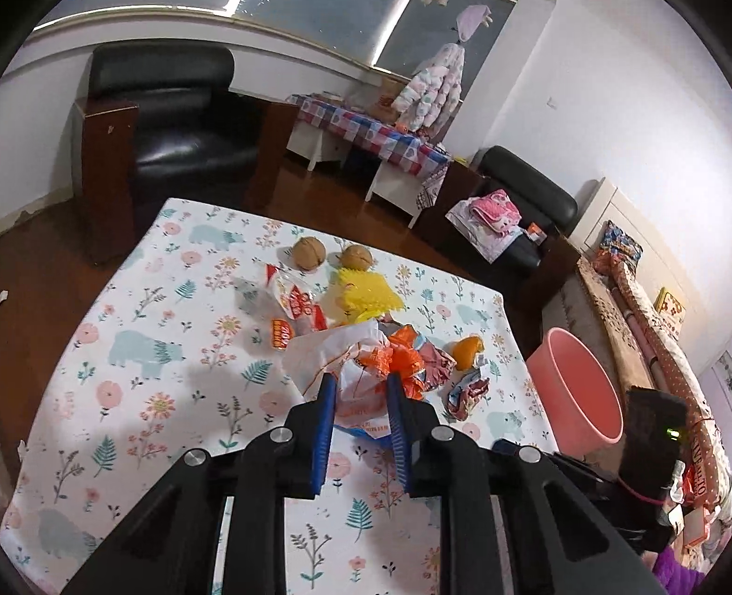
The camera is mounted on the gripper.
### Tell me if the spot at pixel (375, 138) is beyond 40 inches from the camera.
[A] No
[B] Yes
[B]

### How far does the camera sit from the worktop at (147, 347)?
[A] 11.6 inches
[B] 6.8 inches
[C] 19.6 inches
[B]

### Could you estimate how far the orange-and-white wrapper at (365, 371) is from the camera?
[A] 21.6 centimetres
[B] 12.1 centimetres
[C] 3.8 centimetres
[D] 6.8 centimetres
[B]

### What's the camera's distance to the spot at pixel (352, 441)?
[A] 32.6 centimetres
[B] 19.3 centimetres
[B]

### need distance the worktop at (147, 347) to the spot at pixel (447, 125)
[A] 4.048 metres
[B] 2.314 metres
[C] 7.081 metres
[B]

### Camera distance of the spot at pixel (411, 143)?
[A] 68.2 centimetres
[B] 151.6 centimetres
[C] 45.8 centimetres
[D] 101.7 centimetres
[B]

